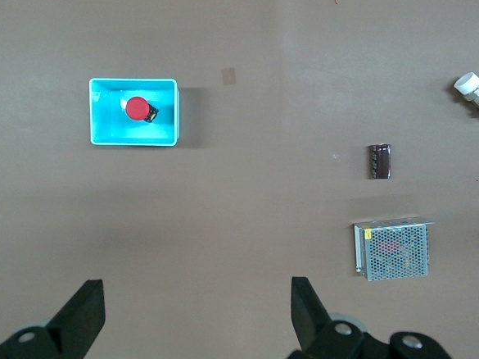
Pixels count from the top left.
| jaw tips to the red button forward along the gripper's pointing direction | 357 mm. |
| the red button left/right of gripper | Left. |
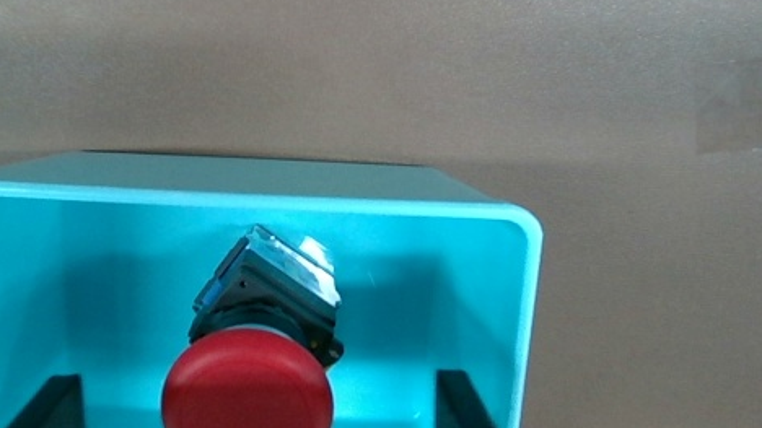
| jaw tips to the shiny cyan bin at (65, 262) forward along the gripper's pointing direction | 48 mm. |
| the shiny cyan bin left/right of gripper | Left. |
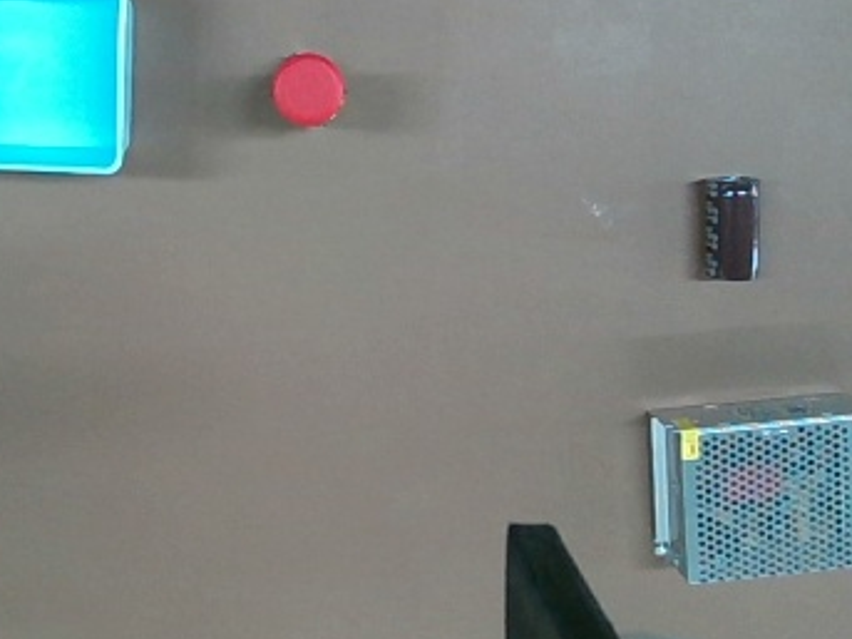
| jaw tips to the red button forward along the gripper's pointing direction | 359 mm. |
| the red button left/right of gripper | Right. |
